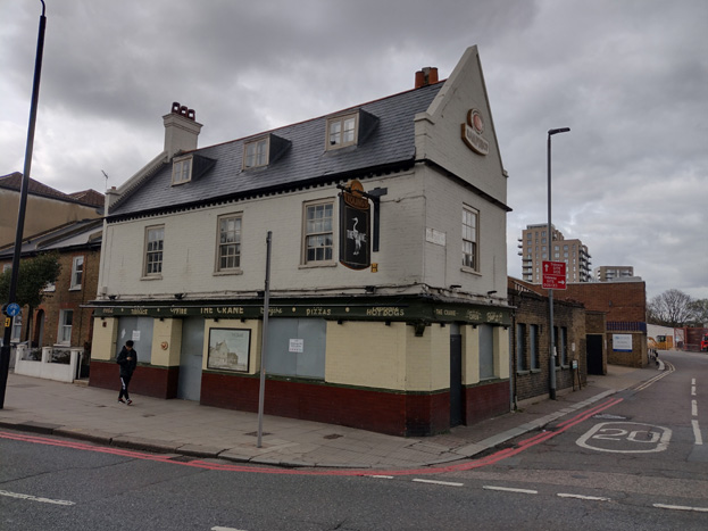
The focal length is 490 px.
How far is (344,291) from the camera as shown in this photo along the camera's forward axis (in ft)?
42.3

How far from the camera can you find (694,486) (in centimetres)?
777

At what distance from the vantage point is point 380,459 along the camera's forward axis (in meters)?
9.48

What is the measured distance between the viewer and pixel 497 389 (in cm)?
1504

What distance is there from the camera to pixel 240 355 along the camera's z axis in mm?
14984

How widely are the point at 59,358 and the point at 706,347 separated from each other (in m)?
82.9

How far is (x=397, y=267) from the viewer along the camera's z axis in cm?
1220

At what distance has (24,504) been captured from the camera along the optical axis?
6180 millimetres

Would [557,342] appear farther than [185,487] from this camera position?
Yes

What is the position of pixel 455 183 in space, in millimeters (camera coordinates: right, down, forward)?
(2865, -2318, 13758)

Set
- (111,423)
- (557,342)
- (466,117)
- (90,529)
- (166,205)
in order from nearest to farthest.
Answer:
(90,529) < (111,423) < (466,117) < (166,205) < (557,342)

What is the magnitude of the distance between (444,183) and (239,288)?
7.07 m

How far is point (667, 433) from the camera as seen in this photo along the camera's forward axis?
41.3 ft

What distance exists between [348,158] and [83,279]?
16.9m

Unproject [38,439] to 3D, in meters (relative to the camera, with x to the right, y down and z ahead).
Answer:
(-6.75, 3.72, 10.38)

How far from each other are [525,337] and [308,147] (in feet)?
34.9

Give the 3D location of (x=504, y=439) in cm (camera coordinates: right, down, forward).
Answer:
(367, 426, 1189)

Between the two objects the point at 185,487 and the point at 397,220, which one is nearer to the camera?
the point at 185,487

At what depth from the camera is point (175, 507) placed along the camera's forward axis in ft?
20.6

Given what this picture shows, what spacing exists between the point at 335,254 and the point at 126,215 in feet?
33.7

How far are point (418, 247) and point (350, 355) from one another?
3.31m

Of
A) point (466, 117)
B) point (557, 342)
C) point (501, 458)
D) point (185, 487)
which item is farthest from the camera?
point (557, 342)
